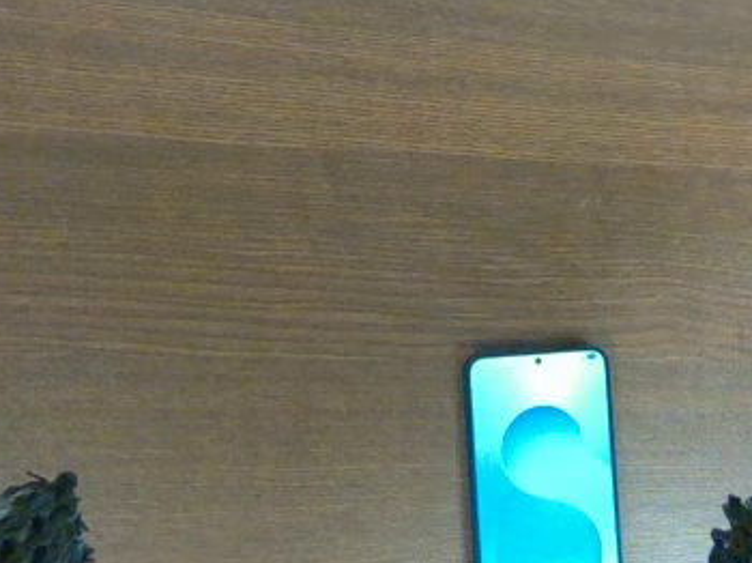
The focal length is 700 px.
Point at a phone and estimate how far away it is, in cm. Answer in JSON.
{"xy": [548, 544], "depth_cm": 34.8}
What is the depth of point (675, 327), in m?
0.380
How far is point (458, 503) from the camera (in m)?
0.351
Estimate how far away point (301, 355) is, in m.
0.342
